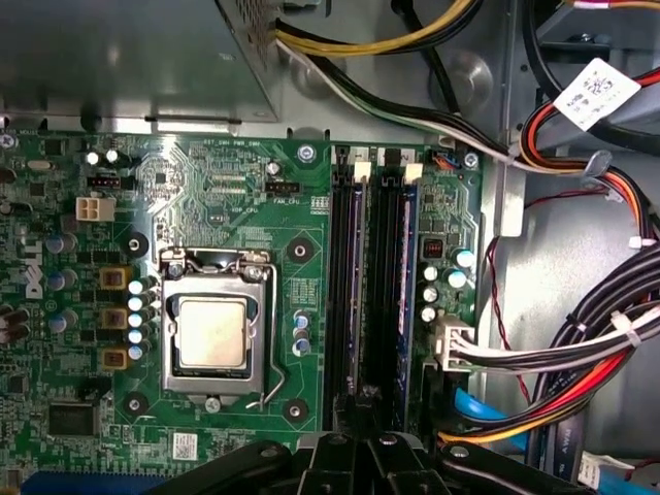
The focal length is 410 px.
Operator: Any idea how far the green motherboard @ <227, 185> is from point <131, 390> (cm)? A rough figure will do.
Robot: roughly 11 centimetres
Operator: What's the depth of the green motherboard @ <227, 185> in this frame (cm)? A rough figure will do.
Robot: roughly 18 centimetres
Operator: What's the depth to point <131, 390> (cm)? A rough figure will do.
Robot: roughly 19 centimetres
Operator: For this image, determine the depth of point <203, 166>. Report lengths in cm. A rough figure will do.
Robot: roughly 18 centimetres
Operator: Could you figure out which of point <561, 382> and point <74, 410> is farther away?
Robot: point <74, 410>
